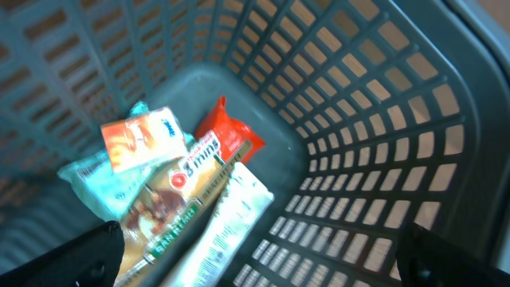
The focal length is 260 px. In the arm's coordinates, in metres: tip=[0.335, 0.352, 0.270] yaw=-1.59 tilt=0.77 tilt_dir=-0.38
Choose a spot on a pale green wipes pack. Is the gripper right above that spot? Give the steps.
Pale green wipes pack: pixel (107, 190)
Spot straight below the gripper: (193, 218)
Offset right in the image: about -0.092 m
Offset up in the image: about 0.028 m
Image right, in the arm's axes = (cos(yaw), sin(yaw)) = (cos(-1.59), sin(-1.59)) = (-0.019, -1.000)
Image up, in the arm's axes = (-sin(yaw), cos(yaw)) = (1.000, -0.019)
Move = offset right * image right + offset up * image up = -0.092 * (-0.019, -1.000) + 0.028 * (1.000, -0.019) = (0.030, 0.091) m
New position = tip + move = (0.335, 0.352) + (0.030, 0.091) = (0.365, 0.443) m
Distance to move = sqrt(0.030^2 + 0.091^2) = 0.096 m
Lined up (within 0.02 m)? 0.096 >= 0.02, so no
